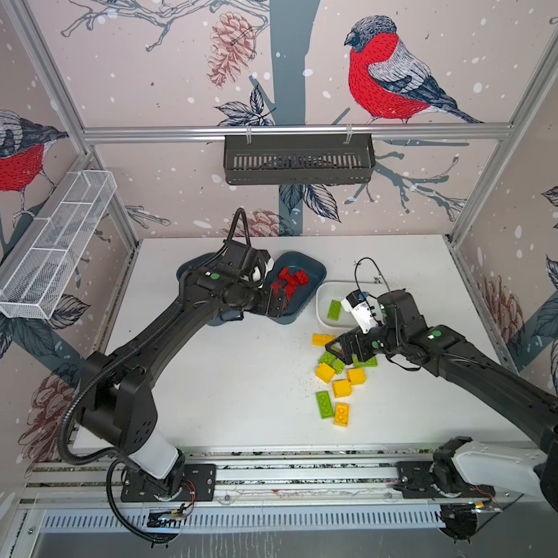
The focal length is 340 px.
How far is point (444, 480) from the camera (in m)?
0.66
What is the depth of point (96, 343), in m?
1.03
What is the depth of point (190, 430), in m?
0.83
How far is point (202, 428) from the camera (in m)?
0.83
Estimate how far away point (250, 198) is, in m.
1.18
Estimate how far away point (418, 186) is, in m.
1.14
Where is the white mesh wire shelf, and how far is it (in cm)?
(56, 242), 81.0 cm
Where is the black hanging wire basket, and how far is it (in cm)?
(249, 159), 97.4 cm
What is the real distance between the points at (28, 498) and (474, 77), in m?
1.45
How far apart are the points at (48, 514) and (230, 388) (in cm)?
45.2
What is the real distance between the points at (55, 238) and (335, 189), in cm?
82.8
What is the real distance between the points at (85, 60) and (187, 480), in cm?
102.1
